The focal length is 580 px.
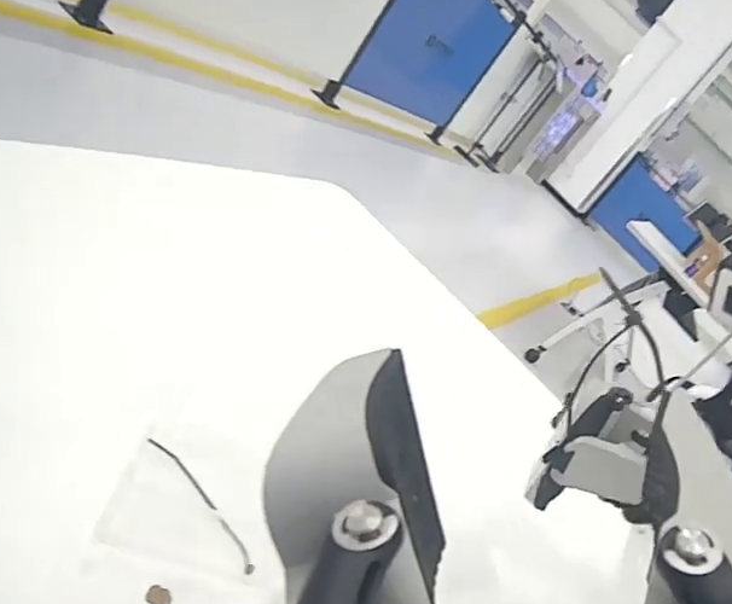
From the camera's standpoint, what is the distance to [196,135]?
2.401 m

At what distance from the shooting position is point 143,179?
0.583 m

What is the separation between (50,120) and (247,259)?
1.584 m

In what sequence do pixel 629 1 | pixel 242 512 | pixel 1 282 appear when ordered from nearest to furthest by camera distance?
pixel 242 512 → pixel 1 282 → pixel 629 1

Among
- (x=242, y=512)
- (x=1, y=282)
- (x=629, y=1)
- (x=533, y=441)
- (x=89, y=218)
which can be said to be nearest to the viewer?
(x=242, y=512)

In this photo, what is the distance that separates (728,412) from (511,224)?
14.040 feet

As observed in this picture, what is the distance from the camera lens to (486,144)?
17.339ft

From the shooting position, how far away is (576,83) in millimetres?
5023

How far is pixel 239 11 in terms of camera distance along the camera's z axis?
2.949 metres

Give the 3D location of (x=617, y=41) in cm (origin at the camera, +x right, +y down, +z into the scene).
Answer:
(215.6, -231.0, 504.3)

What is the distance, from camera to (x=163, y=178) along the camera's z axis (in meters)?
0.604

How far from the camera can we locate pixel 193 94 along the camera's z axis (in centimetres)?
266.9

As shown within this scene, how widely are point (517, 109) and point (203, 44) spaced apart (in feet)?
9.840

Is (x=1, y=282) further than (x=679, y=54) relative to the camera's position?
No

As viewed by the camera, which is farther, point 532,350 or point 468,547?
point 532,350

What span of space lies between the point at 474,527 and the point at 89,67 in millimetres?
2306

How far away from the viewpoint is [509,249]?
3888mm

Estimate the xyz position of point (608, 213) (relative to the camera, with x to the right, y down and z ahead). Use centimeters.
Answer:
(231.1, -90.9, 546.2)

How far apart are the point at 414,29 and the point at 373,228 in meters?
3.268

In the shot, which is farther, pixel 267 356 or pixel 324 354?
pixel 324 354

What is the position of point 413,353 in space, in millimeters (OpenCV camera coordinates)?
(50, 54, 632)

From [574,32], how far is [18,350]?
578.6 cm

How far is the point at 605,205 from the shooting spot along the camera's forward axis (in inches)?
215.62
